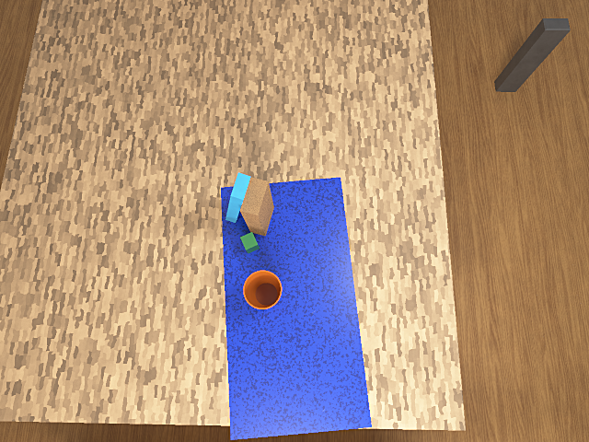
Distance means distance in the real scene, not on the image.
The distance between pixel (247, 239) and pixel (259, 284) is 0.116m.
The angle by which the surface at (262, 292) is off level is 1 degree.
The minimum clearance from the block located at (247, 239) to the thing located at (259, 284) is 0.076m.
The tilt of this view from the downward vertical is 15 degrees.
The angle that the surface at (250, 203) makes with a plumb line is 90 degrees.
